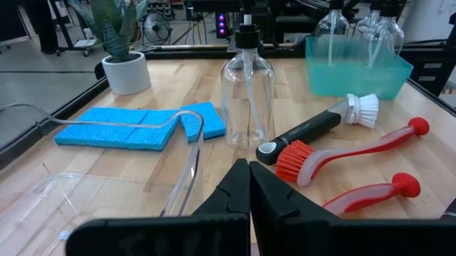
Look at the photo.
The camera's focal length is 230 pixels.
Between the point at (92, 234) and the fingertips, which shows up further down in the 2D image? the point at (92, 234)
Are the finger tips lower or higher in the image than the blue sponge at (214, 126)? lower
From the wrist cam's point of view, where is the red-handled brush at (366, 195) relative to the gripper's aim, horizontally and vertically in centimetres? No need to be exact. right 15 cm, down 11 cm
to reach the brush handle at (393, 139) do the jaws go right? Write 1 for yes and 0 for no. 1
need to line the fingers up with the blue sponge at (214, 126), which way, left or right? left
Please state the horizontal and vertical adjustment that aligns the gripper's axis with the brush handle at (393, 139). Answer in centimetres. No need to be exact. right 24 cm, down 8 cm
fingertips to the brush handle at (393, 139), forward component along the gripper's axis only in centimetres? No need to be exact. ~23 cm
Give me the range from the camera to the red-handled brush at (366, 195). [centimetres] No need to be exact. ~27 cm
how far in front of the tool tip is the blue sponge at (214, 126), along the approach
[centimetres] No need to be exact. ~28 cm
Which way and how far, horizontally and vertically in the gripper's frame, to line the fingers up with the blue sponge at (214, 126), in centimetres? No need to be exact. left 4 cm, down 7 cm
